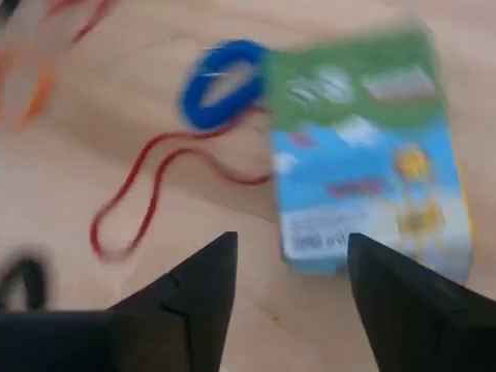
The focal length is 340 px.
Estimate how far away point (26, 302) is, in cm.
19.9
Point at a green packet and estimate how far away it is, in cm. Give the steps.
Location: (368, 155)
Edge pixels: (275, 174), (451, 153)
Apparent size = √((451 − 275)² + (174 − 153)²) = 177 px
Real size ≈ 7.0 cm
Distance from the camera = focal length × real size ÷ apparent size = 340 × 7.0 ÷ 177 = 13.4 cm
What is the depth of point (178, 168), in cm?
19.2
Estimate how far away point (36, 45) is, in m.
0.243
